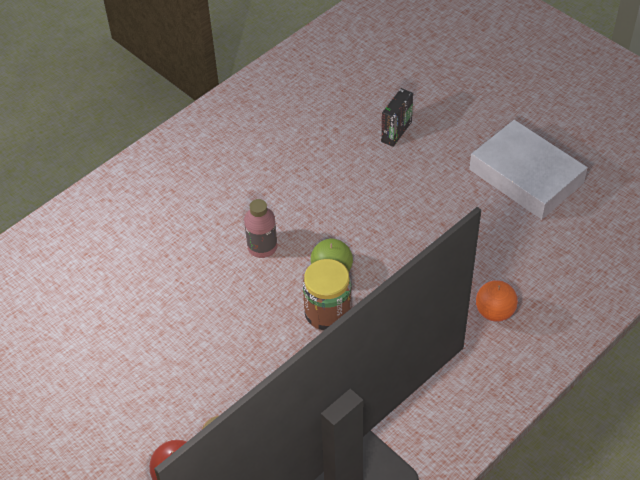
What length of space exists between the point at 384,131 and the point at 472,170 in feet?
0.597

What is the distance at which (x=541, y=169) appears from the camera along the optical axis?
2.126 metres

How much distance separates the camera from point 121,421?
1878 millimetres

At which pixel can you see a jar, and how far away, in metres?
(326, 292), 1.894 metres

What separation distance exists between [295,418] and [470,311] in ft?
1.873

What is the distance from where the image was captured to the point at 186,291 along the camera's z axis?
2034 millimetres

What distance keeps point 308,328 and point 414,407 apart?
0.761 ft

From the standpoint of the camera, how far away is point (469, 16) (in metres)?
2.455

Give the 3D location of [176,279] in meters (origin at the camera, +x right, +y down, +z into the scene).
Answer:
(-0.252, 0.069, 2.050)

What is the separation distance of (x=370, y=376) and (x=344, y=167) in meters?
0.675

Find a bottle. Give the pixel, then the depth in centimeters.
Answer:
[260, 229], 201.2 centimeters

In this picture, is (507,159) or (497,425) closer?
(497,425)

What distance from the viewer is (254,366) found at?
1.935m

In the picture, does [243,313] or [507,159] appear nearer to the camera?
[243,313]

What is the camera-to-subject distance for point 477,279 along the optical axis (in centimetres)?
203.3

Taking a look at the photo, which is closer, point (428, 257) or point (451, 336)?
point (428, 257)

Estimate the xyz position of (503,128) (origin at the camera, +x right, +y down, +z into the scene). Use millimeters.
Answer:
(345, -209, 2192)

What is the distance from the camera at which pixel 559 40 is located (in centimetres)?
240.3

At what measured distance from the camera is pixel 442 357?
1774 millimetres
